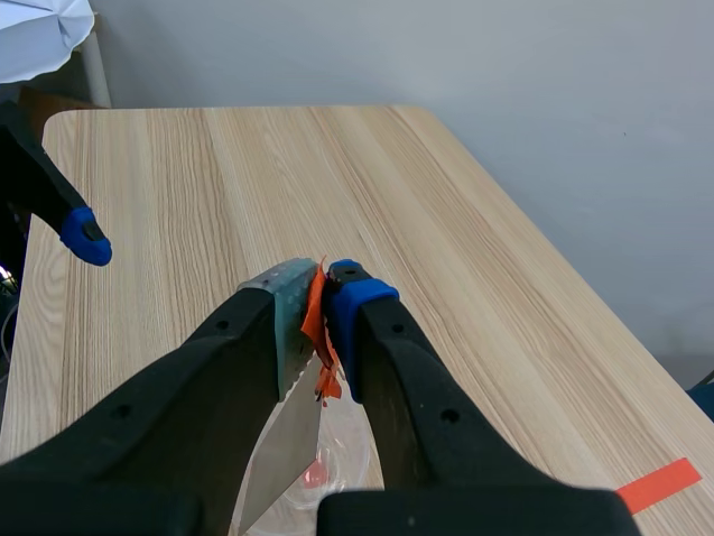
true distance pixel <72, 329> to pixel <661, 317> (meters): 1.151
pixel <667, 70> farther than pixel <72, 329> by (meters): 0.280
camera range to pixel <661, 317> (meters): 1.007
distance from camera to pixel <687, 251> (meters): 0.873
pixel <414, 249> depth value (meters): 0.527
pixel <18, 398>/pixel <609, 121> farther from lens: pixel <609, 121>
